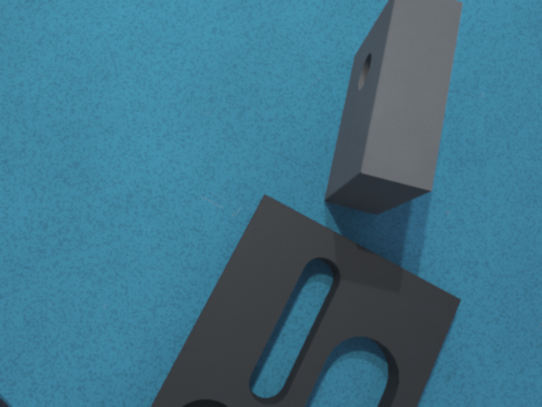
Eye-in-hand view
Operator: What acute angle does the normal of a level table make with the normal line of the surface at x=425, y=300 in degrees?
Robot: ~0 deg
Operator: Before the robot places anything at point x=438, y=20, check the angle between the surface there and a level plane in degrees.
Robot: ~0 deg
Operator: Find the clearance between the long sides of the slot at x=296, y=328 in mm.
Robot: ~18 millimeters
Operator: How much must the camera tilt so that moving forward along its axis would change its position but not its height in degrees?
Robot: ~78 deg
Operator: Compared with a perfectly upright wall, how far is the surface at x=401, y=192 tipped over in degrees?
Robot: ~0 deg
